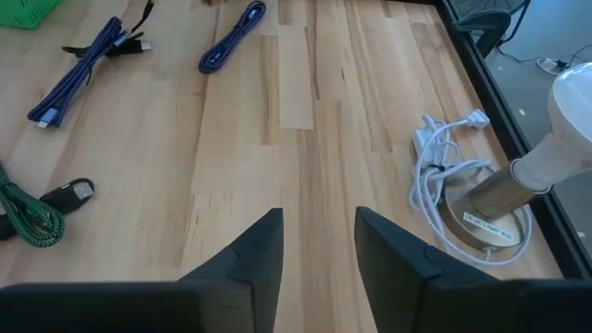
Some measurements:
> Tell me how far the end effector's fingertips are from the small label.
27.1cm
